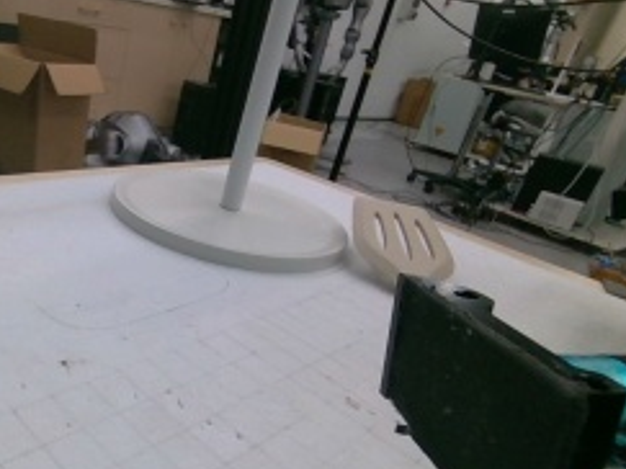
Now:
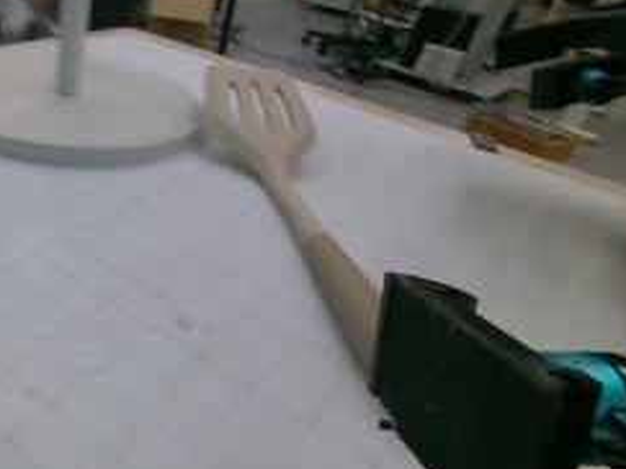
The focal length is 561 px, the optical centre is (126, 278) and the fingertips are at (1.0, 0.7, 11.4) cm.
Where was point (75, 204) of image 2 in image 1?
[248, 299]
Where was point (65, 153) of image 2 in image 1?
[236, 257]
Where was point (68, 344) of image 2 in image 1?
[261, 403]
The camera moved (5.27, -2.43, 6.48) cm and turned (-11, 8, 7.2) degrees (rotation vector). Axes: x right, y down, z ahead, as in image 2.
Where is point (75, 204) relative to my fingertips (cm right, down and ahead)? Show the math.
Match in image 1: (248, 299)
Lens distortion: small
Corrected for the turn = (248, 299) rotated by (11, -8, -7.2) degrees = (164, 181)
Parallax in x = 164 - 75 = 89 px
Pixels from centre = 164 - 126 = 38 px
Depth = (focal length * move right - pixels from centre * move ahead) / parallax = (561 * 5.27 - 38 * 6.48) / 89 = (2956.47 - 246.24) / 89 = 2710.23 / 89 = 30.5 cm
Right of the camera = (x - centre x) * depth / focal length = (75 - 126) * 30.5 / 561 = -2.8 cm
Down from the camera = (y - centre y) * depth / focal length = (204 - 278) * 30.5 / 561 = -4.0 cm
From the fingertips = (right, down, depth) - fingertips = (-2.8, -4.0, 30.5) - (1.0, 0.7, 11.4) = (-3.8, -4.7, 19.1) cm
Between the fingers? no
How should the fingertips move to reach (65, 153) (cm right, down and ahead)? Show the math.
Match in image 1: (236, 257)
Lens distortion: small
Corrected for the turn = (236, 257) rotated by (11, -8, -7.2) degrees = (148, 139)
Parallax in x = 148 - 65 = 83 px
Pixels from centre = 148 - 126 = 22 px
Depth = (focal length * move right - pixels from centre * move ahead) / parallax = (561 * 5.27 - 22 * 6.48) / 83 = (2956.47 - 142.56) / 83 = 2813.91 / 83 = 33.9 cm
Right of the camera = (x - centre x) * depth / focal length = (65 - 126) * 33.9 / 561 = -3.7 cm
Down from the camera = (y - centre y) * depth / focal length = (153 - 278) * 33.9 / 561 = -7.6 cm
From the fingertips = (right, down, depth) - fingertips = (-3.7, -7.6, 33.9) - (1.0, 0.7, 11.4) = (-4.7, -8.3, 22.5) cm
Between the fingers? no
